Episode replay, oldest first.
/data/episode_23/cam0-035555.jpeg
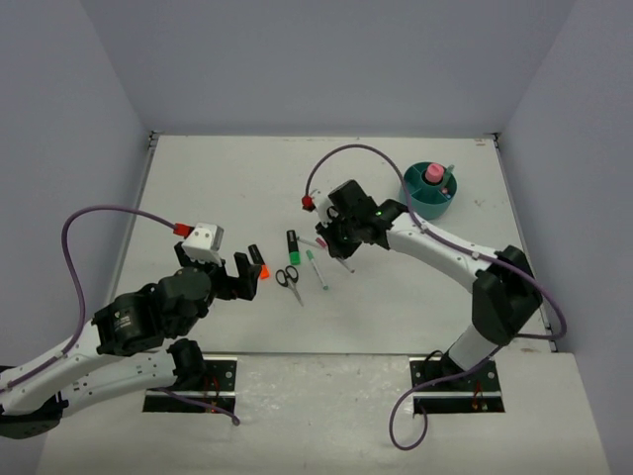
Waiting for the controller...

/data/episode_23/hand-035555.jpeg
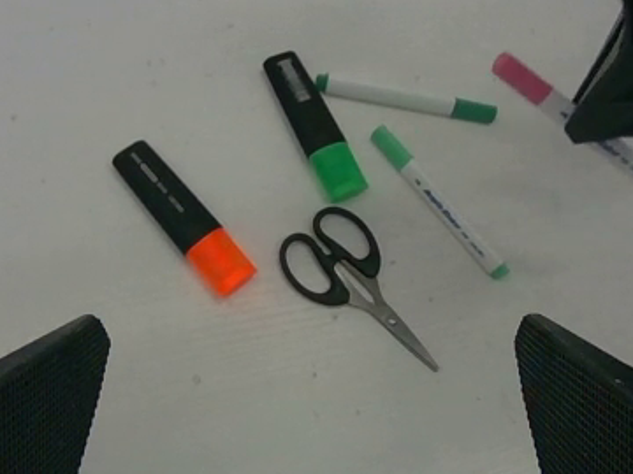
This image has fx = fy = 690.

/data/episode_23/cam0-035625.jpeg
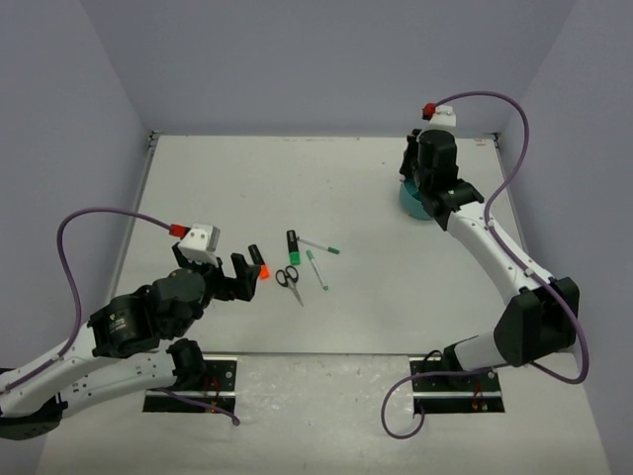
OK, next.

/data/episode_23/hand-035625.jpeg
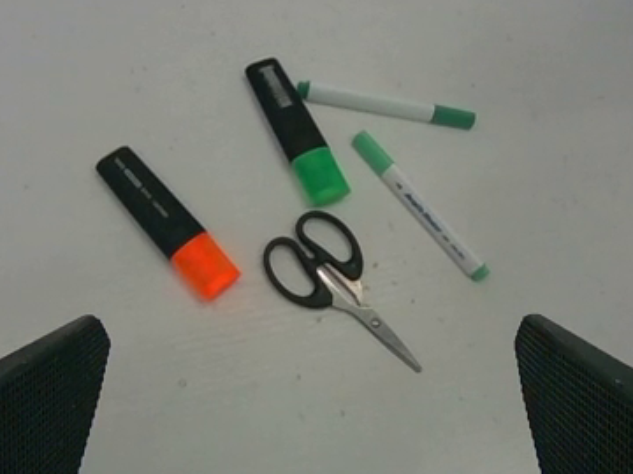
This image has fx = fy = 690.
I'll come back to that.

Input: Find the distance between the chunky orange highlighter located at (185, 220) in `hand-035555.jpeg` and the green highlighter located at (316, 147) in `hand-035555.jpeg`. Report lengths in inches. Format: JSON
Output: {"estimate_in": 3.6}
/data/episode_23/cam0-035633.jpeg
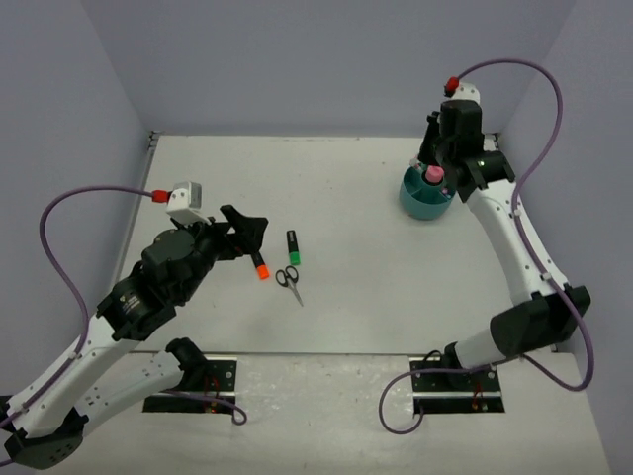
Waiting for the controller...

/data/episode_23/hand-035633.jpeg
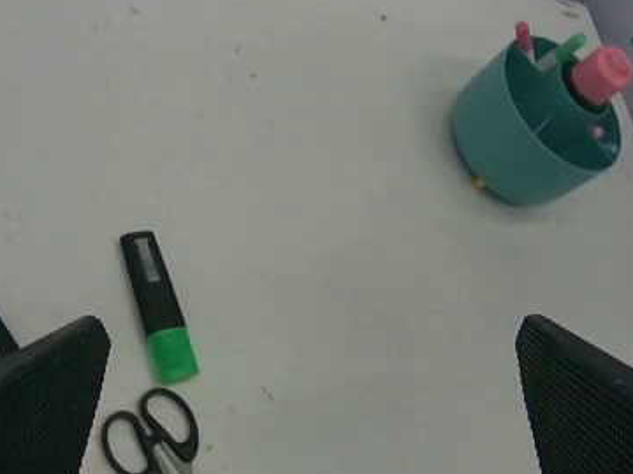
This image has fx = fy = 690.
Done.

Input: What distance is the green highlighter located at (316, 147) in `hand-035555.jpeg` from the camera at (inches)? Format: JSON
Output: {"estimate_in": 16.5}
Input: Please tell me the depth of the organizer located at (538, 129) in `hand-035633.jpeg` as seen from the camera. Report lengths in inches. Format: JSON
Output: {"estimate_in": 24.4}
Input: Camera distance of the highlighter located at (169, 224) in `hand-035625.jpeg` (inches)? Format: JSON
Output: {"estimate_in": 15.4}
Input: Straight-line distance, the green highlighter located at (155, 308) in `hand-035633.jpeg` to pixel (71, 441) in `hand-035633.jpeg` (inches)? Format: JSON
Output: {"estimate_in": 12.6}
